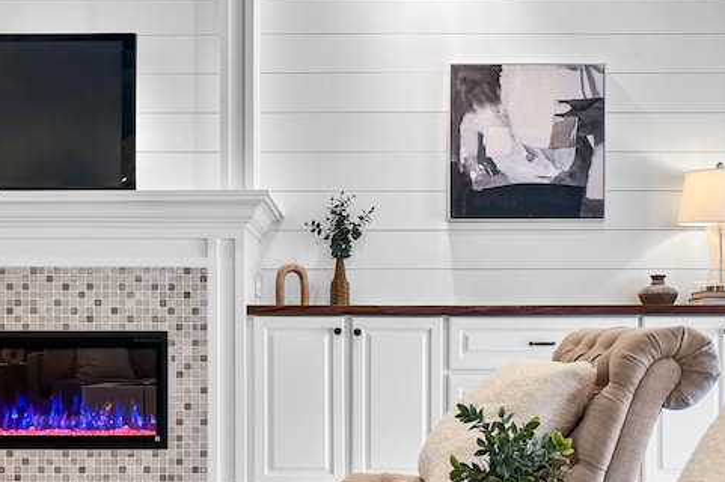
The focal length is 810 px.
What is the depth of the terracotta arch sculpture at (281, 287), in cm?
387.5
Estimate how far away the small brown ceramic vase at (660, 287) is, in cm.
374.0
